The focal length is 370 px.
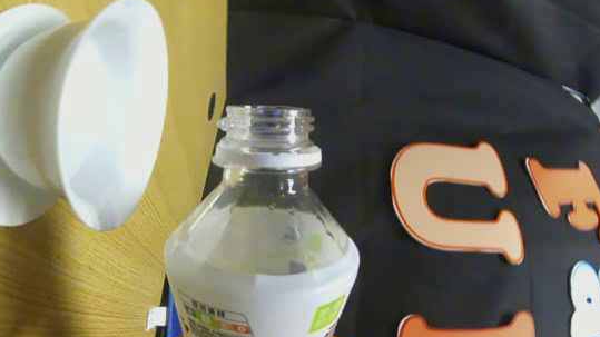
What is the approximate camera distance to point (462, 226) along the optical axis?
599 millimetres

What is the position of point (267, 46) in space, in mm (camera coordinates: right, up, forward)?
(-62, 295, 714)

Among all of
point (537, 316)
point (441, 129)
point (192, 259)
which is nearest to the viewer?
point (192, 259)

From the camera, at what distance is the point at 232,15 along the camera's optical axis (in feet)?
2.329

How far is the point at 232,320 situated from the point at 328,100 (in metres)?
0.674

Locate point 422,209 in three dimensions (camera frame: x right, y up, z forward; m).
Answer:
(0.222, -0.081, 0.611)

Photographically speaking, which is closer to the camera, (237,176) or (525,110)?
(237,176)

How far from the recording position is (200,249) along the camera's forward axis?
3.27 inches

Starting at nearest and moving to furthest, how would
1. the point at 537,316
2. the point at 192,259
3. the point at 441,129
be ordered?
the point at 192,259 → the point at 537,316 → the point at 441,129

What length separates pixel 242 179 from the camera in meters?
0.092

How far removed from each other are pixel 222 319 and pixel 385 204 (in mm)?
555

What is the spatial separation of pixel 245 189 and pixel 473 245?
0.606m

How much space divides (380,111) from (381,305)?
427mm

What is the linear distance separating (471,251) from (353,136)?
1.084 feet

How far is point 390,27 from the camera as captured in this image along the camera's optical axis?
2.502ft

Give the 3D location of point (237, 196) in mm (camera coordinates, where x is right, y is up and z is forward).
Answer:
(-16, -8, 91)

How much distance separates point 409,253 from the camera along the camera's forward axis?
0.565 meters

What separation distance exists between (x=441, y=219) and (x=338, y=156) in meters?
0.230

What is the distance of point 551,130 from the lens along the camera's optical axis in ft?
2.585

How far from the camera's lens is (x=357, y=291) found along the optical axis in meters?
0.525

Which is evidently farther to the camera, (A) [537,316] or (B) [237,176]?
(A) [537,316]

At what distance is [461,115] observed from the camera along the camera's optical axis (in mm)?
741

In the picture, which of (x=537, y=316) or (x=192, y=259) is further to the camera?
(x=537, y=316)
